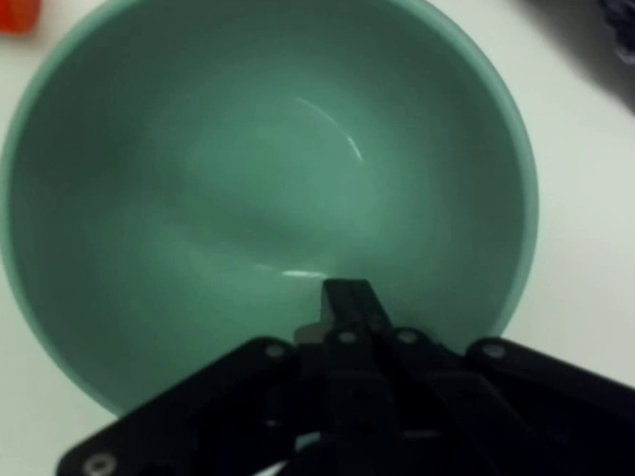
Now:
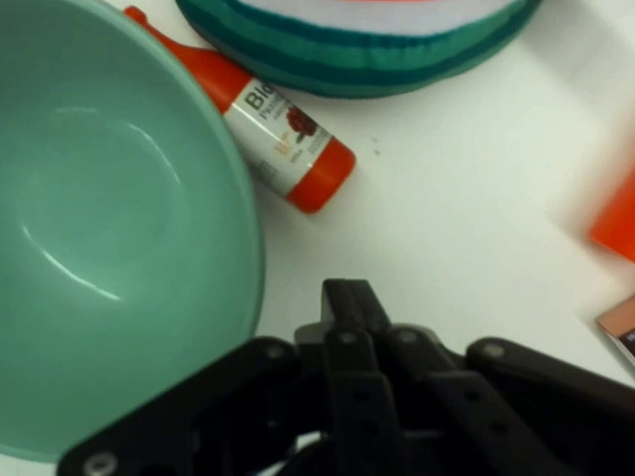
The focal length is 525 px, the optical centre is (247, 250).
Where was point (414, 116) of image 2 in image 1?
out of view
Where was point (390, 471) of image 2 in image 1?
on the gripper
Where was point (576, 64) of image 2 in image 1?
out of view
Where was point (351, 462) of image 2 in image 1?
on the gripper
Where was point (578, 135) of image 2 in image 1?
out of view
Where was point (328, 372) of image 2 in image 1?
on the gripper
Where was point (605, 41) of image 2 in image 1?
out of view
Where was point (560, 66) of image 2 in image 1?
out of view
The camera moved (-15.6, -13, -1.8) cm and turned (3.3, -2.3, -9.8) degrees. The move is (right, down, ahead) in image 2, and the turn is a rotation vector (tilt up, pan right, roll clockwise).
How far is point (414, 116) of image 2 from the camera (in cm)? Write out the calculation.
Match in image 1: out of view, so can't triangulate
Depth ≈ 22.5 cm
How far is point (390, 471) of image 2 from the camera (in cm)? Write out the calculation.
Match in image 1: it moves with the camera, so can't triangulate
Depth ≈ 7.6 cm
